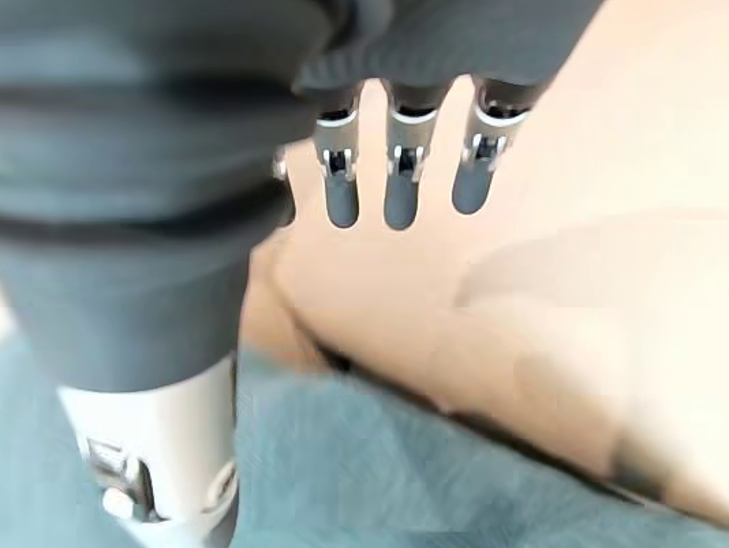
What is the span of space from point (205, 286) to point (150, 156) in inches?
0.82

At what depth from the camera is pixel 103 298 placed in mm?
51

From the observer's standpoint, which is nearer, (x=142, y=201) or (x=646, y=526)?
(x=142, y=201)

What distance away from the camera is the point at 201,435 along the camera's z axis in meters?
0.074

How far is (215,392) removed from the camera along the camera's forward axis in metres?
0.073

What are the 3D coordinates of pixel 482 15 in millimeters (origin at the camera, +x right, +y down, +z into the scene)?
(18, -40, 72)

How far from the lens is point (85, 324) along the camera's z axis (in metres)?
0.054

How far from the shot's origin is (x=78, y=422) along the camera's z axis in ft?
0.223

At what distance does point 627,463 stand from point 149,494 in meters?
0.208

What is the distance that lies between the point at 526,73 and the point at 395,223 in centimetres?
11.7

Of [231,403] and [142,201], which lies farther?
[231,403]

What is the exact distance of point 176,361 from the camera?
64 millimetres

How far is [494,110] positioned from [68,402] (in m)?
0.133

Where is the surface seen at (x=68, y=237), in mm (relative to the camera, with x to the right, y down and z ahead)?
(-34, -4, 47)

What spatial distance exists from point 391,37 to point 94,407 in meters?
0.078

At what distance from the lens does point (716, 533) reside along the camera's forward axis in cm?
17.7

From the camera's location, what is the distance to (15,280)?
4.9 cm

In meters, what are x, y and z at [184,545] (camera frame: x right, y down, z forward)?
(-0.037, 0.056, 0.081)

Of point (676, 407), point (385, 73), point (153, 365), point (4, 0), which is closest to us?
point (4, 0)

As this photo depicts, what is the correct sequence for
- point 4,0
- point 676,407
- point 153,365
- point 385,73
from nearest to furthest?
point 4,0, point 153,365, point 385,73, point 676,407

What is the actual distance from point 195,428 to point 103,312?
30 millimetres

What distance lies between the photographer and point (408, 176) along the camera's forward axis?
0.595ft

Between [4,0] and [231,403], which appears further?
[231,403]
